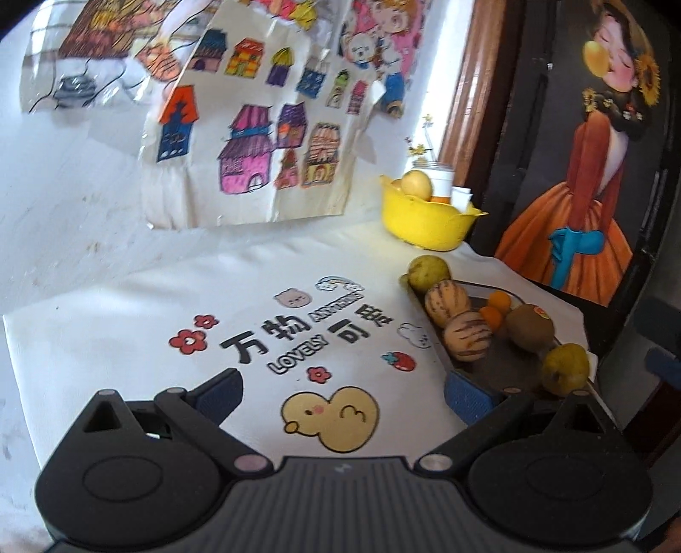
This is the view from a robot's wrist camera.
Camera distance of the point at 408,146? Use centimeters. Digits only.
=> 59.7
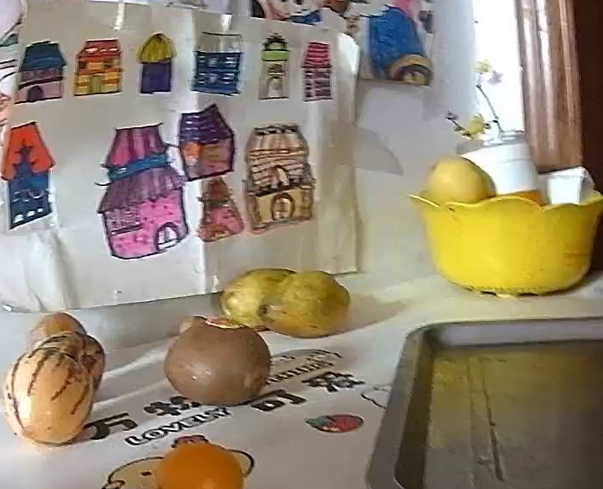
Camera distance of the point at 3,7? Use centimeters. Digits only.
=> 46.1
